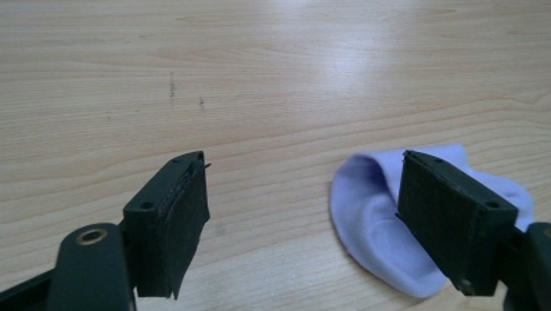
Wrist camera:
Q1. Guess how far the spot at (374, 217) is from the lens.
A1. It's 172mm away.

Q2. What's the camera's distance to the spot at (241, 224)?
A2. Maybe 168mm.

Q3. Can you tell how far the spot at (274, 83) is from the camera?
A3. Depth: 243mm.

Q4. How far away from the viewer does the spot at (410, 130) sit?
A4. I'd say 229mm.

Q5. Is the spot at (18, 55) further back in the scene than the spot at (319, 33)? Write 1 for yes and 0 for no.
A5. 0

